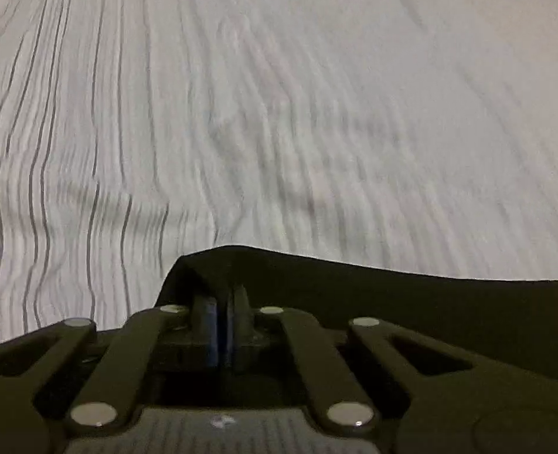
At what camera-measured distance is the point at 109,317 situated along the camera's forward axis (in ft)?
0.646

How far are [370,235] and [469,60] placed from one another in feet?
1.238

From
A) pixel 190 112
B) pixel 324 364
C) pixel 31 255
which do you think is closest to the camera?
pixel 324 364

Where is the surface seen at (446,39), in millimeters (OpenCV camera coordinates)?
(236, -251, 531)

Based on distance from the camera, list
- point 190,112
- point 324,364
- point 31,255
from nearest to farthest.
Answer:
point 324,364, point 31,255, point 190,112

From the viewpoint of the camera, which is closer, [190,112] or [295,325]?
[295,325]

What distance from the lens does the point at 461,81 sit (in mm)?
467

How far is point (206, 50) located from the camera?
350 millimetres

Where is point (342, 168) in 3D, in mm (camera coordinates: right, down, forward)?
(46, -42, 313)

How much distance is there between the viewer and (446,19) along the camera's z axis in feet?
1.915

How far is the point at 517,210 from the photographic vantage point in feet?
1.175

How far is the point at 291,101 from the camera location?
1.120 feet

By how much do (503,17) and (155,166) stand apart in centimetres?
77.9

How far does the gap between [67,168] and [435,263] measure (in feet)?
0.811

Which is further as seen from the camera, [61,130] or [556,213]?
[556,213]

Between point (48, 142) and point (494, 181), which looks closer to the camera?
point (48, 142)

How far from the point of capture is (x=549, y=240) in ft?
1.151

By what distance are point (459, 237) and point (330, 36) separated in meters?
0.252

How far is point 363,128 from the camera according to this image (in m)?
0.351

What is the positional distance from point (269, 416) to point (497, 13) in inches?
35.17

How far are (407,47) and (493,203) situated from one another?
226 millimetres

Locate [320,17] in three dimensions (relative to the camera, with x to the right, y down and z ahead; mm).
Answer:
(51, -231, 448)

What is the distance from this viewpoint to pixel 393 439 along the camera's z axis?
0.061 metres
